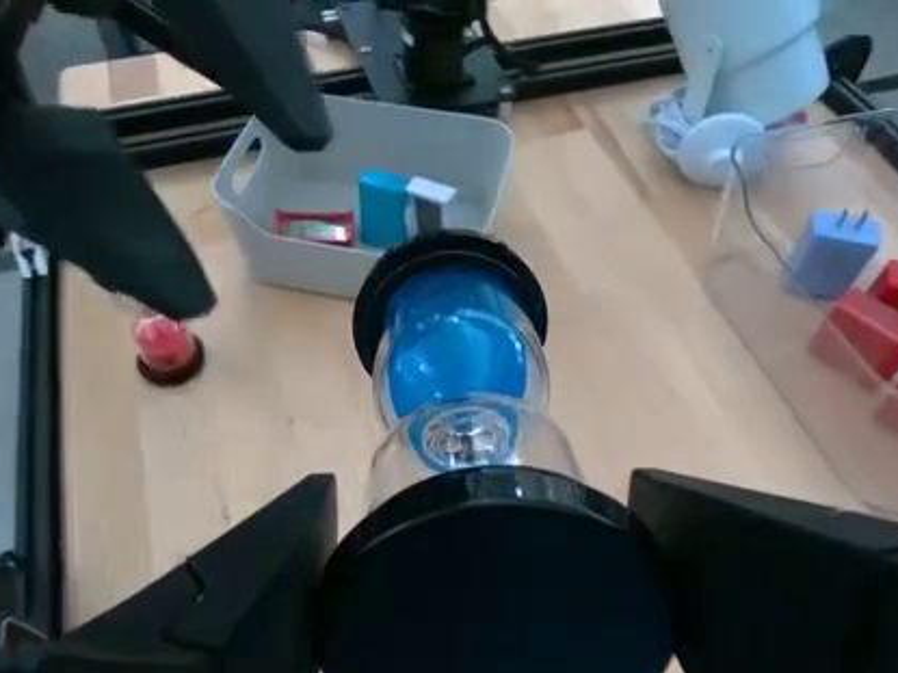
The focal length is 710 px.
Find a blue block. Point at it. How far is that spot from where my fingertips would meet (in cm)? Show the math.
Where the fingertips would meet: pixel (494, 508), depth: about 10.9 cm
Blue block: pixel (834, 249), depth: about 49.5 cm
Forward = object depth - fingertip depth = 49.5 - 10.9 = 38.6 cm
Right of the fingertips: about 27.9 cm
Down from the fingertips: about -11.7 cm
Total distance = sqrt(forward^2 + right^2 + down^2) = sqrt(38.6^2 + 27.9^2 + (-11.7)^2) = 49.0 cm
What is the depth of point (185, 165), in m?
0.625
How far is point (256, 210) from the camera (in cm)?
54.1
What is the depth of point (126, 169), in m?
0.162
